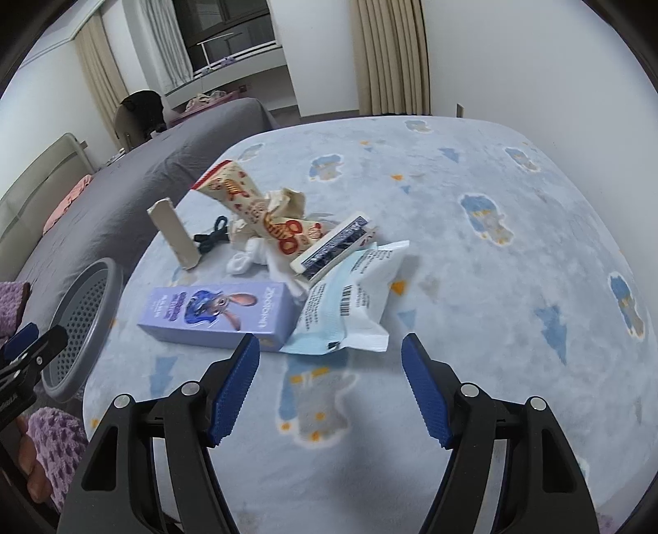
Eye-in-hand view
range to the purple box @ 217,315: 17.7 cm
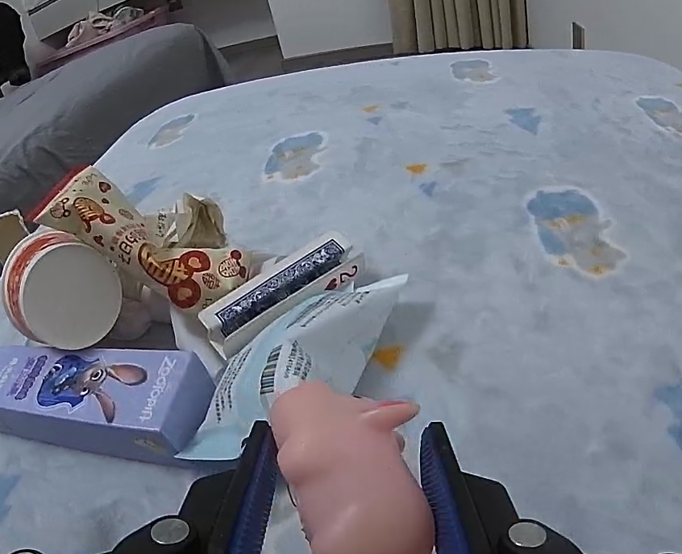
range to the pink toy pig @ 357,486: 8.9 cm
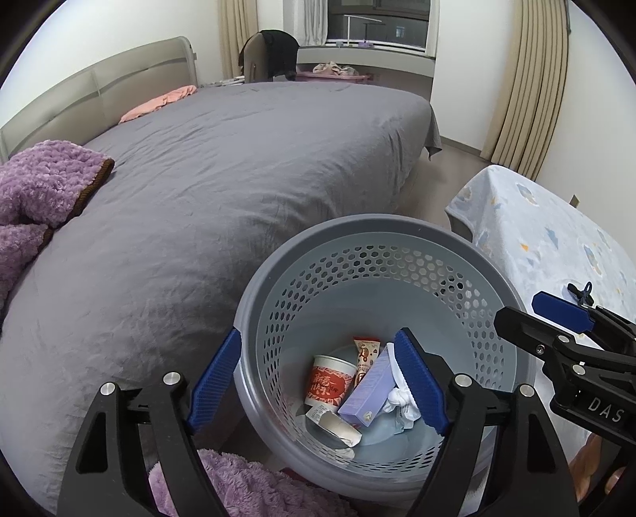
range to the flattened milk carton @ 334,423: 27.3 cm
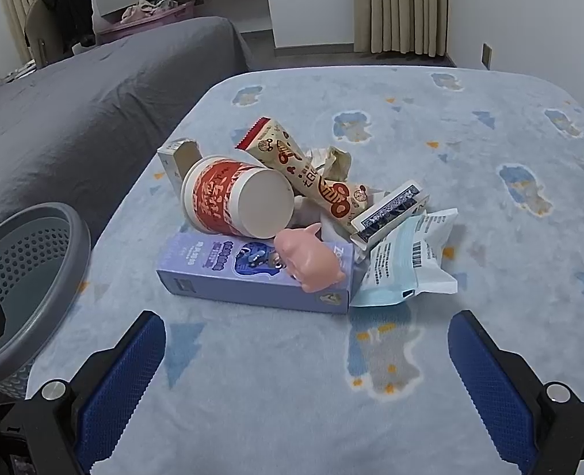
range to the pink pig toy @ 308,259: 22.1 cm
